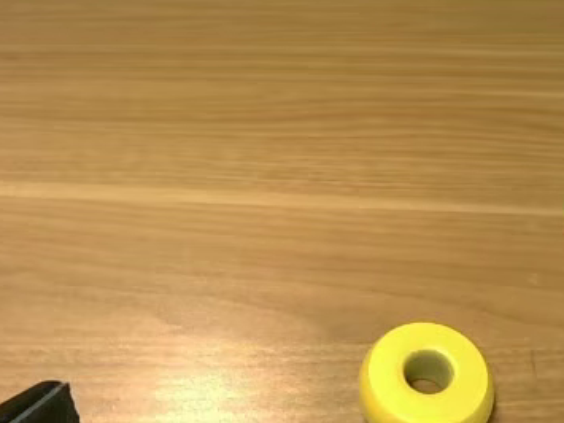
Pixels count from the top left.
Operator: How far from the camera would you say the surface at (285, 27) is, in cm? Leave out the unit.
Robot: 44.9
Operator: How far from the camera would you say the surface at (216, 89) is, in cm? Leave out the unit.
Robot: 39.4
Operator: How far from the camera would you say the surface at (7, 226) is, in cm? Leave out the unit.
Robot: 31.5
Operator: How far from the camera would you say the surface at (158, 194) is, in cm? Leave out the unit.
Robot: 32.5
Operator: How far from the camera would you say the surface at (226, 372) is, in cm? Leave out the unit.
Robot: 24.6
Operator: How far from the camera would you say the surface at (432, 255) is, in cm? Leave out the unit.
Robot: 28.2
